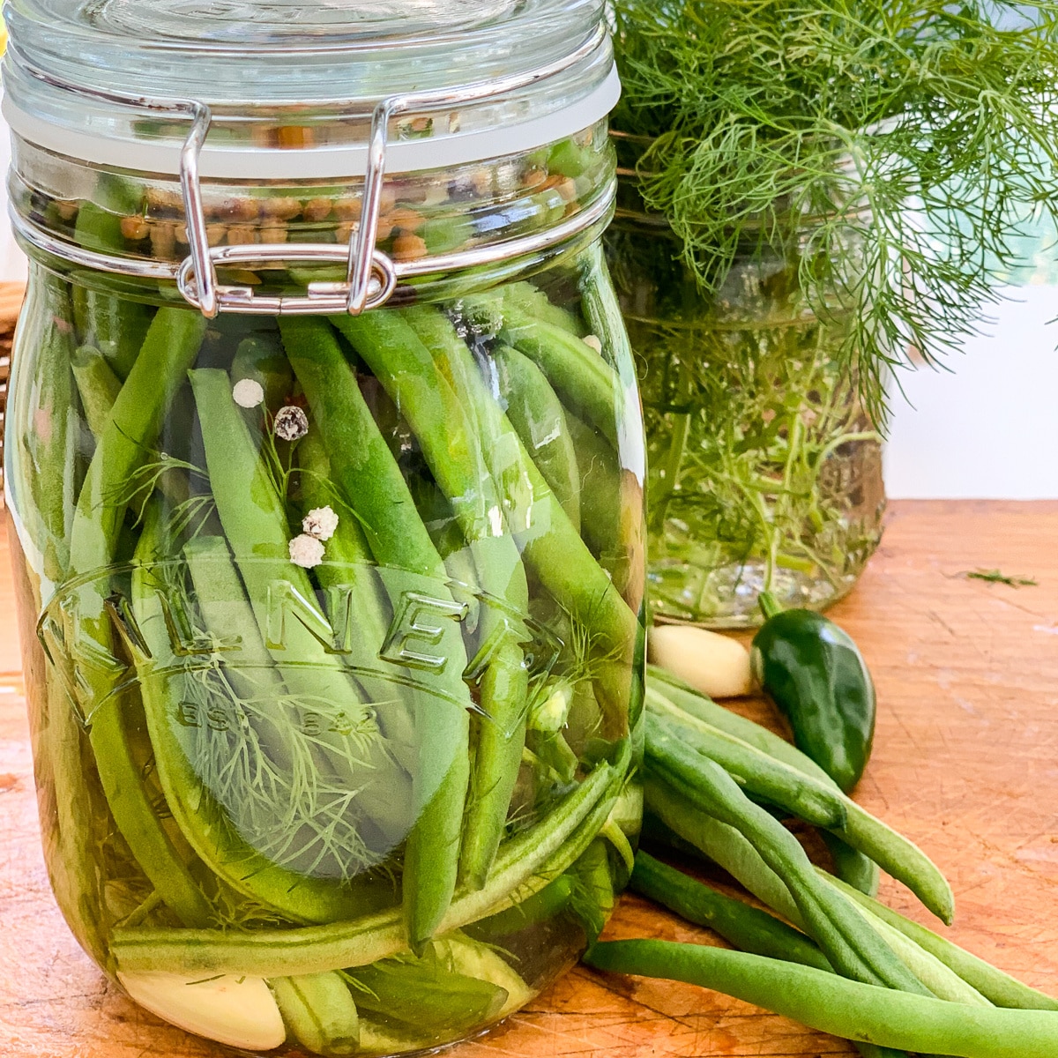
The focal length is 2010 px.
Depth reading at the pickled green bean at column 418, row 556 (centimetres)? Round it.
33
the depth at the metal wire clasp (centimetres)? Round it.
31
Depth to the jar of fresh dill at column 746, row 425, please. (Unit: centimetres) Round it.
47
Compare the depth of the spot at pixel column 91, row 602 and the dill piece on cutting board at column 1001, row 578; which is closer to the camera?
spot at pixel column 91, row 602
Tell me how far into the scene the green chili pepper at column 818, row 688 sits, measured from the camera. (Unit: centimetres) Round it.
44
